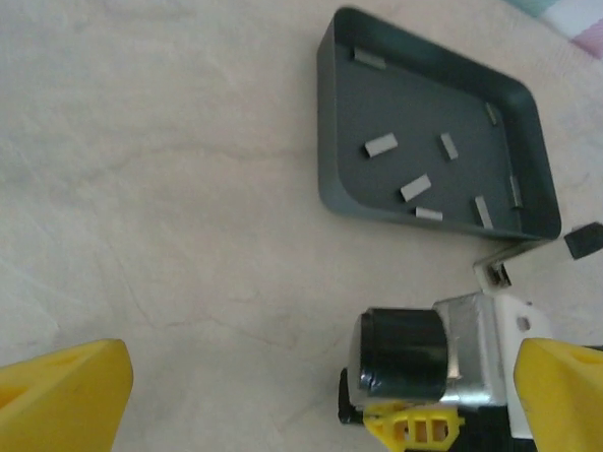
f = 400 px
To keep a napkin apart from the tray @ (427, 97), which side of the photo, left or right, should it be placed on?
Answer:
left
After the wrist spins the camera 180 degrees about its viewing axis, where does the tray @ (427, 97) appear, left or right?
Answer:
left
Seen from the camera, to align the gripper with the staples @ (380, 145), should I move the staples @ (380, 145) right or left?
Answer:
left
